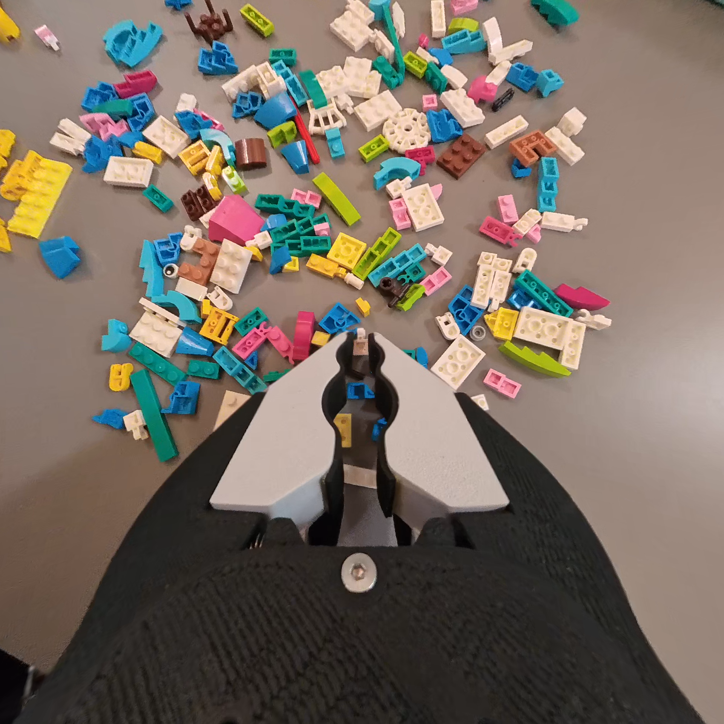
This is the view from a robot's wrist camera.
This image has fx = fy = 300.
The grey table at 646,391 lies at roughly 150 millimetres from the camera.
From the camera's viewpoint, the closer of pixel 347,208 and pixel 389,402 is pixel 389,402.
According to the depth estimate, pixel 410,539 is 141 millimetres from the camera.
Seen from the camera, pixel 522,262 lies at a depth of 160 millimetres.
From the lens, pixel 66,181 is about 181 millimetres away.
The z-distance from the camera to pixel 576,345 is 151 millimetres.
